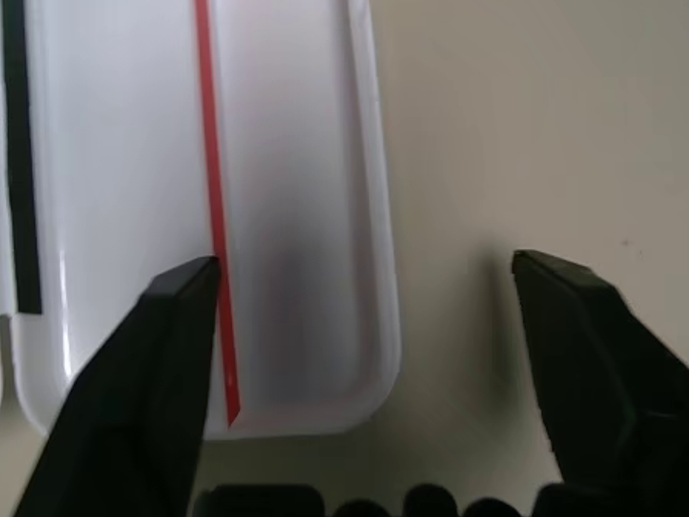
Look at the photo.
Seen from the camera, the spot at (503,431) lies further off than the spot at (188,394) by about 1.7 inches.
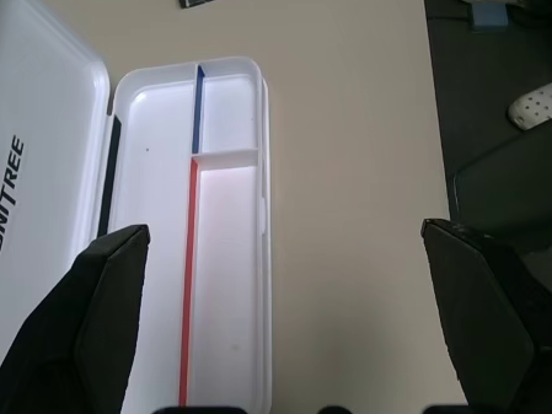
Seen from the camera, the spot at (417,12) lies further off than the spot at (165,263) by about 2.0 inches.
